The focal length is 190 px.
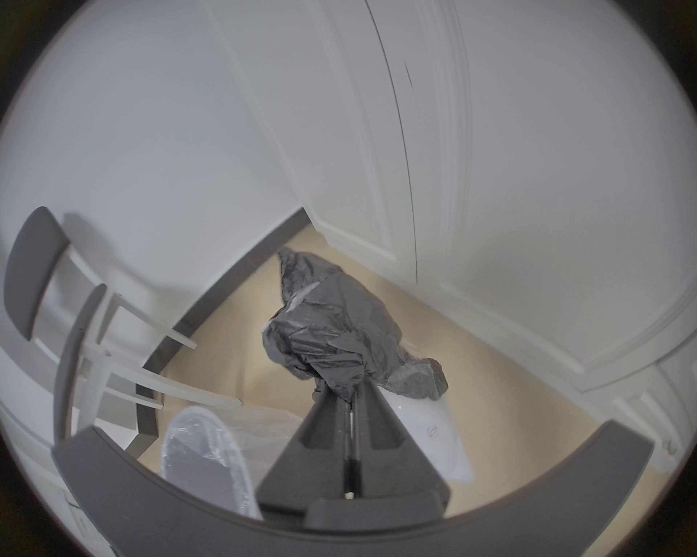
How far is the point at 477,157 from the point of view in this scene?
131 mm

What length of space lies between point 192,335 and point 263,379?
0.487 metres

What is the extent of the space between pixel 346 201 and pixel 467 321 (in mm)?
354

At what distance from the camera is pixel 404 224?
0.286m

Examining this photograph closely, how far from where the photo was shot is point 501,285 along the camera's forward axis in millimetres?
212

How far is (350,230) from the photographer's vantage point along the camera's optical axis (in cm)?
45.2

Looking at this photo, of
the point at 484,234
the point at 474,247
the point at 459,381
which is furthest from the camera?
the point at 459,381

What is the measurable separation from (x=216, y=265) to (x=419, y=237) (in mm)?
722

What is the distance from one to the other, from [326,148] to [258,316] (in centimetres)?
55.7

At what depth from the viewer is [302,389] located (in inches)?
16.59

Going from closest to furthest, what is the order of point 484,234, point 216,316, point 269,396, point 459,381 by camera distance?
point 484,234, point 459,381, point 269,396, point 216,316

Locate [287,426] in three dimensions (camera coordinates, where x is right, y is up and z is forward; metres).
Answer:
(-0.084, -0.203, 0.212)

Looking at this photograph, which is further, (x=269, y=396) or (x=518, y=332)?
(x=269, y=396)

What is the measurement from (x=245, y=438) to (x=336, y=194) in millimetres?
441

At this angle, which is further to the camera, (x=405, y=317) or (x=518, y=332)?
(x=405, y=317)

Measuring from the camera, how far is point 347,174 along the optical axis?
0.296m

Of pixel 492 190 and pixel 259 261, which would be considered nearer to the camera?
pixel 492 190

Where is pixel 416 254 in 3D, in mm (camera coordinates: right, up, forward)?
(121, 45, 321)

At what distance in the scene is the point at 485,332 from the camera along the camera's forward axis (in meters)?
0.322

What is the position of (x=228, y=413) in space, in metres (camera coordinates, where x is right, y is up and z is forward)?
(-0.173, -0.192, 0.205)

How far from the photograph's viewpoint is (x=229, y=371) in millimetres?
506

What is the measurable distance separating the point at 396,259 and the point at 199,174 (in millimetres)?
659

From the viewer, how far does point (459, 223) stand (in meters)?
0.205
